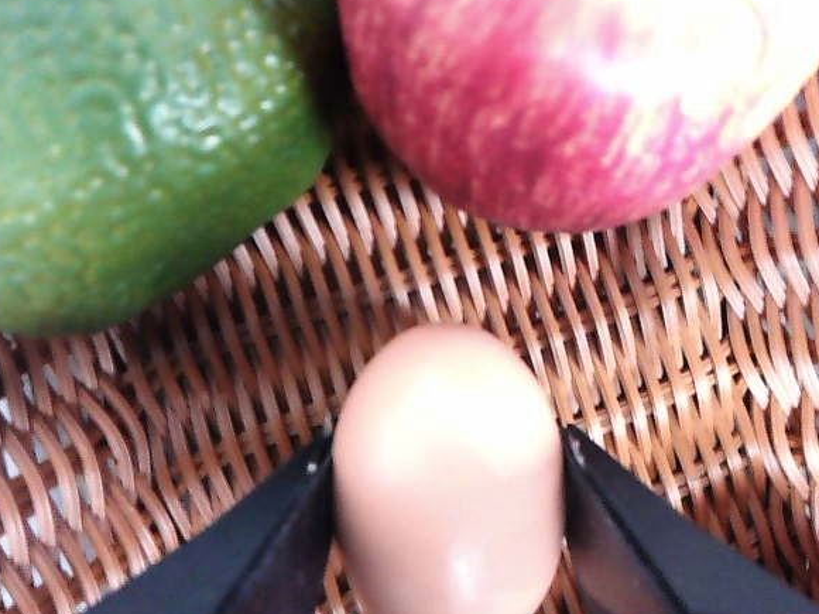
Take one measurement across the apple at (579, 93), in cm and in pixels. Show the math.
Physical size ~ 5.9 cm
Edge pixels: (357, 93), (794, 93)
Size in the image = 794 - 357 = 437 px
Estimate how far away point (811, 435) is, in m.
0.133
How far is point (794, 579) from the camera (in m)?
0.148
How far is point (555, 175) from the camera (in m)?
0.081
